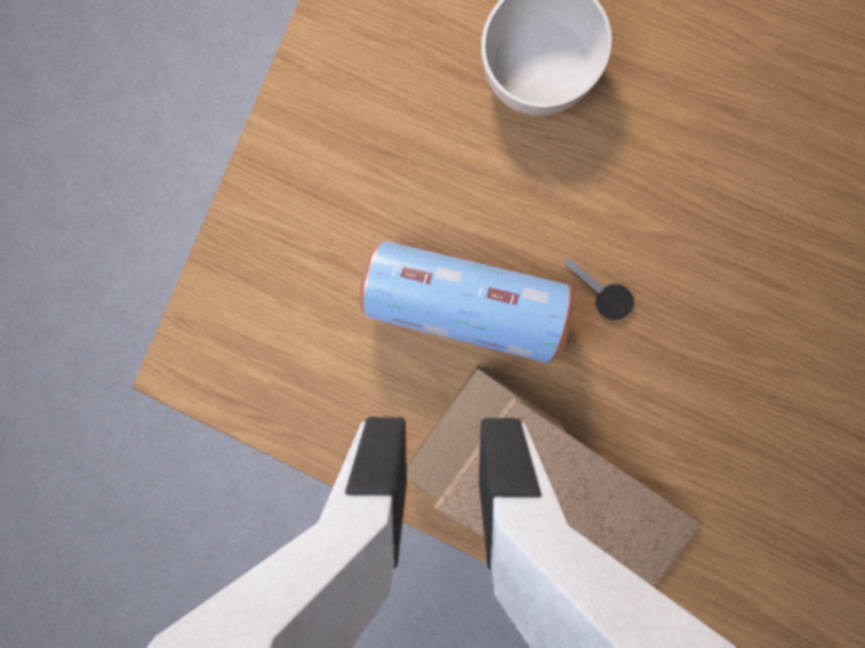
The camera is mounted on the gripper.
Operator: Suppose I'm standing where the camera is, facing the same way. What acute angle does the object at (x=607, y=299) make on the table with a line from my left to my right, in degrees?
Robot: 42 deg.
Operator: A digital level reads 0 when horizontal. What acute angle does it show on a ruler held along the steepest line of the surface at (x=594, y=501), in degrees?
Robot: 17 deg.
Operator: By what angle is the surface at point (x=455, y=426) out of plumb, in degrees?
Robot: 90 deg.
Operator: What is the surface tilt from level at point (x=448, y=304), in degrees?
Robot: 11 deg.
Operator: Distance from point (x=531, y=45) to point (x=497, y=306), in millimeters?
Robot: 194 millimeters.
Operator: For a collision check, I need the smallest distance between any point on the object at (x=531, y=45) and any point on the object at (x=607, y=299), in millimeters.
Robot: 98 millimeters.
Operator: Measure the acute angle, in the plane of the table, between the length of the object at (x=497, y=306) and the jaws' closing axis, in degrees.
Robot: 14 deg.
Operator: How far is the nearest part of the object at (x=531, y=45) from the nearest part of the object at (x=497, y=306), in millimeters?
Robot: 107 millimeters.
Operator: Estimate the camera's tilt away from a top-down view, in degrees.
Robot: 5 deg.
